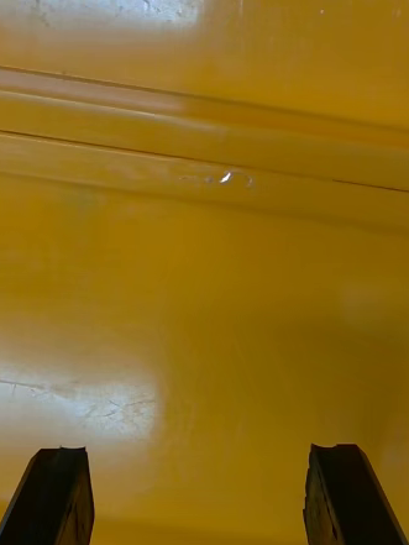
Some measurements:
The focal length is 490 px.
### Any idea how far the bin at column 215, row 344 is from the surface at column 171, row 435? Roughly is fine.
Approx. 7 centimetres.

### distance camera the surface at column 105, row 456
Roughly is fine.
Approx. 30 centimetres.

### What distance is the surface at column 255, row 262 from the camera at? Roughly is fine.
Approx. 25 centimetres.

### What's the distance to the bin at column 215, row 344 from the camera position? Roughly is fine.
Approx. 27 centimetres.

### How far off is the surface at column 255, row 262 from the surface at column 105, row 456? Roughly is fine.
Approx. 15 centimetres.

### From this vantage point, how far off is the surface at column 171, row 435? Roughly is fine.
Approx. 30 centimetres.

